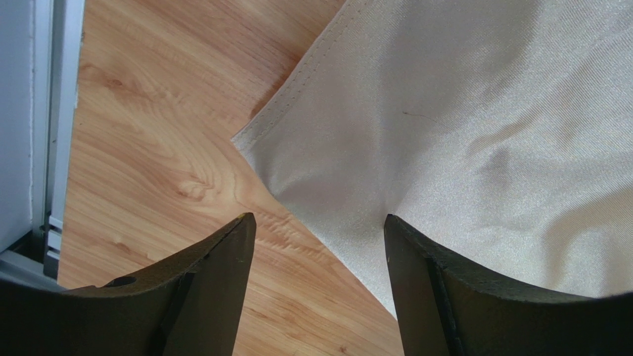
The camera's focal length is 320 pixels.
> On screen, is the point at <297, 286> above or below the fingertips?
In the image, the point at <297, 286> is below the fingertips.
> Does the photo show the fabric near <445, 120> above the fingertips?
Yes.
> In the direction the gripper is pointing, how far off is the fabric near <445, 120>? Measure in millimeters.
The fabric near <445, 120>: 24 mm.
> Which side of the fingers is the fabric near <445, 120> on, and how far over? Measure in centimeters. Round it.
Roughly 5 cm to the right.
